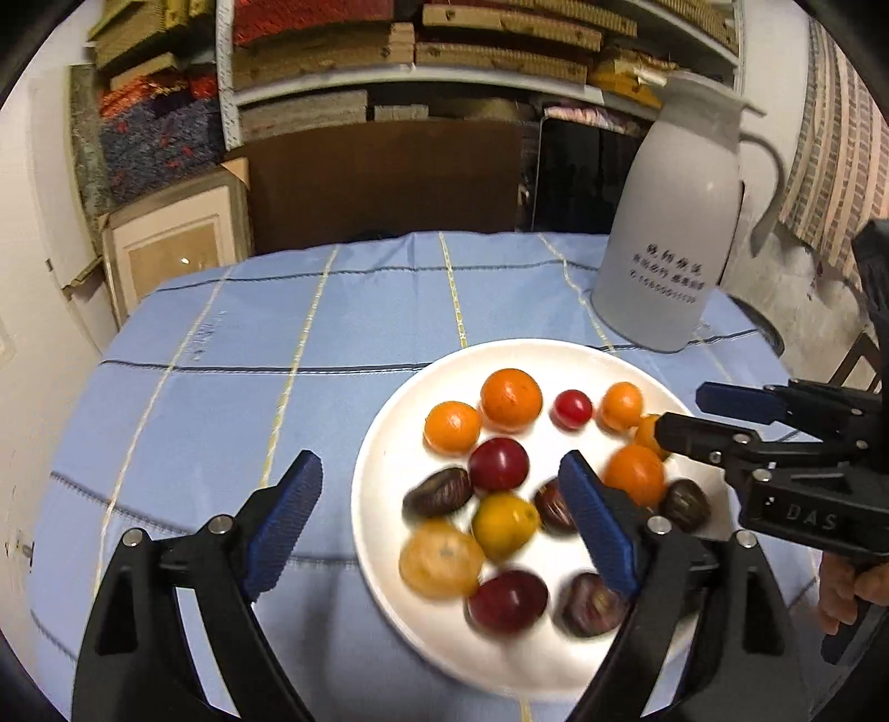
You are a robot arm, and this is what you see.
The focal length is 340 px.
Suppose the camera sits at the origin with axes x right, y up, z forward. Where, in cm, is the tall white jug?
(21.7, 14.8, 22.5)
